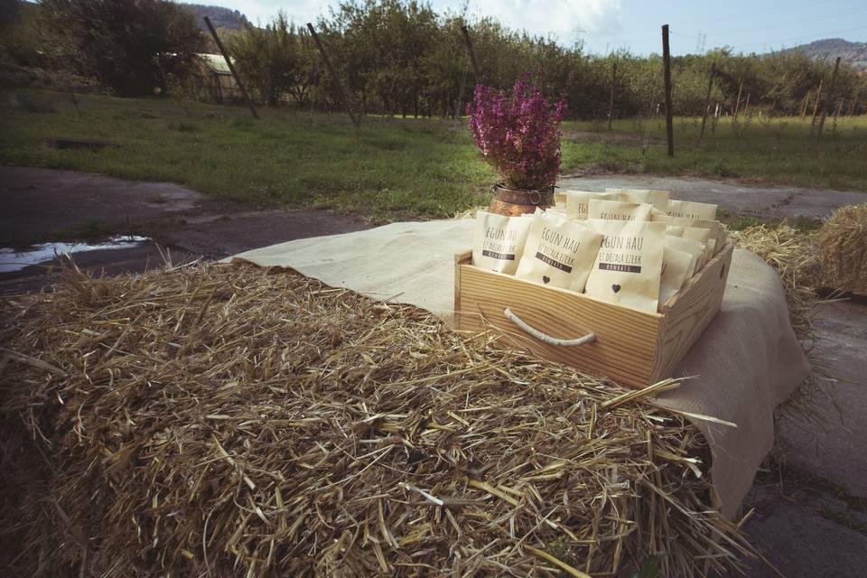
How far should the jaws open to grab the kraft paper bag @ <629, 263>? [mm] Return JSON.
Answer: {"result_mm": 103}
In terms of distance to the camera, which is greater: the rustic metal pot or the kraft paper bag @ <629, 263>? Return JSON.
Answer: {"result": "rustic metal pot"}
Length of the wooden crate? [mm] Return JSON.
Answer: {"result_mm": 404}
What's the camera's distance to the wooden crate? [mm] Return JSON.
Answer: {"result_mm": 940}
